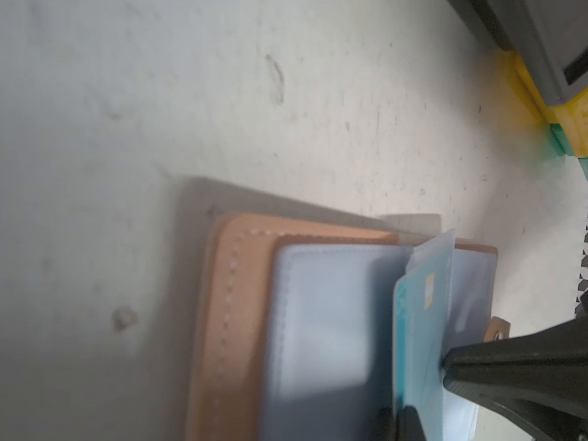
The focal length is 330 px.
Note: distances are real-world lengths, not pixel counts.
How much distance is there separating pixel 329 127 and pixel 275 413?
2.46 inches

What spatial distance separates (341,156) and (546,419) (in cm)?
13.7

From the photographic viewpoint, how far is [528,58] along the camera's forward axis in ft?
0.34

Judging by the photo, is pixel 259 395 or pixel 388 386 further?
pixel 388 386

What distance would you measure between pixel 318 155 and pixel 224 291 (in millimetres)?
35

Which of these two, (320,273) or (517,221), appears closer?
(320,273)

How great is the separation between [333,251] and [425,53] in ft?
0.23

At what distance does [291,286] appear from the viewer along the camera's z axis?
74 millimetres

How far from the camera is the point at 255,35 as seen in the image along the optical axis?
65mm

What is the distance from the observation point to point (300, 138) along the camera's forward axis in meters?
0.07

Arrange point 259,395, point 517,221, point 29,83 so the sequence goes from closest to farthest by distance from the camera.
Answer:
point 29,83
point 259,395
point 517,221

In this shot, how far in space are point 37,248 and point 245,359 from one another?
3.7 cm

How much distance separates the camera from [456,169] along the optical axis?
0.13 meters

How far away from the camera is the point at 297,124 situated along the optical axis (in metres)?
0.07

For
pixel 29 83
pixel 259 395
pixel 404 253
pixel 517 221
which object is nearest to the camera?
pixel 29 83

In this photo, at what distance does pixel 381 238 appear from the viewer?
97 millimetres

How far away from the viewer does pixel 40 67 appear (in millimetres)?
49

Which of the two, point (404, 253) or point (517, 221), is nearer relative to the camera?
point (404, 253)

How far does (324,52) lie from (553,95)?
0.387 feet

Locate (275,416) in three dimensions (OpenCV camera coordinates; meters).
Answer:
(-0.003, 0.041, 0.076)

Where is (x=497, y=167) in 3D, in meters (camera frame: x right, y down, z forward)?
(0.113, -0.028, 0.163)

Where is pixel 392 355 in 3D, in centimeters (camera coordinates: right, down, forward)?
(2.9, 3.7, 9.1)

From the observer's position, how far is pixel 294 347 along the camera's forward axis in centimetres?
7.7
